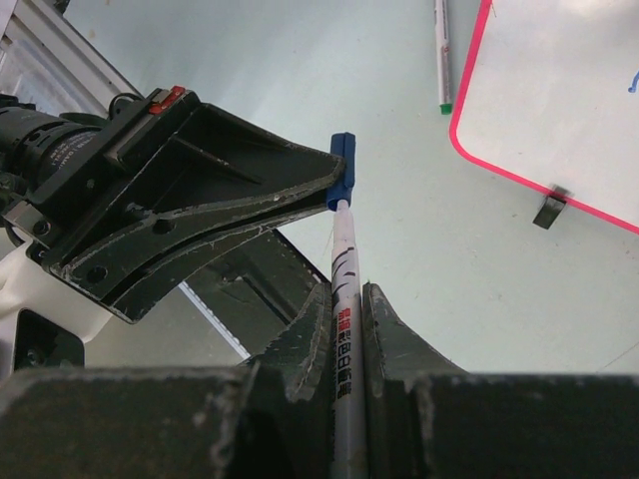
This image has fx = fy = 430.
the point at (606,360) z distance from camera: 0.325 m.
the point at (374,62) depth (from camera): 0.380 m.
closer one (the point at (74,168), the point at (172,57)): The point at (74,168).
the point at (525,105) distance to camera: 0.272 m.
